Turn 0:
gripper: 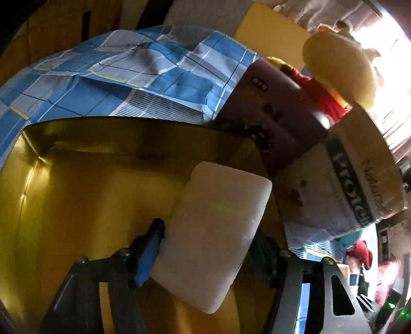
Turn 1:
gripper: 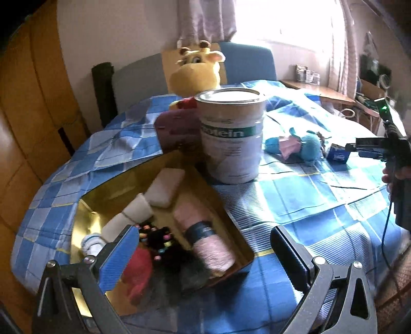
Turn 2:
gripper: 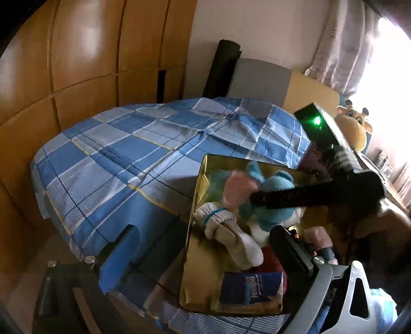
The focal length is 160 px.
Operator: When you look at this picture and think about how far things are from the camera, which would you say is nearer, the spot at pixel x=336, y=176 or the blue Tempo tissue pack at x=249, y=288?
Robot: The spot at pixel x=336, y=176.
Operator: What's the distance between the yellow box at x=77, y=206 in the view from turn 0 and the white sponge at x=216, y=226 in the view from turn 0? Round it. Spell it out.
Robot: Thirteen centimetres.
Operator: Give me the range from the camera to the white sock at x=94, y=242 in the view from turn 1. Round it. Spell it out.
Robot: Twenty-one centimetres.
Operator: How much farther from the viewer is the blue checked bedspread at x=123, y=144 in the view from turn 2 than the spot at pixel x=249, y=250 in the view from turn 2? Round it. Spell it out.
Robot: Twenty-two centimetres.
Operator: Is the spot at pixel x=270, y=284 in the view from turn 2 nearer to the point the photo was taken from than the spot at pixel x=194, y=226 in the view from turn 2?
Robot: Yes.
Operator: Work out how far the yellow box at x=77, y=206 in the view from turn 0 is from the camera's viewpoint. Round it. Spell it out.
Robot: Twelve centimetres.
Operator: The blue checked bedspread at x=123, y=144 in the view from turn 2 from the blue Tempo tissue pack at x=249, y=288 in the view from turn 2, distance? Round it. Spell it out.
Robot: Forty-four centimetres.
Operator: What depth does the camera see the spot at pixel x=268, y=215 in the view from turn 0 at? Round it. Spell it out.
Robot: Thirteen centimetres.
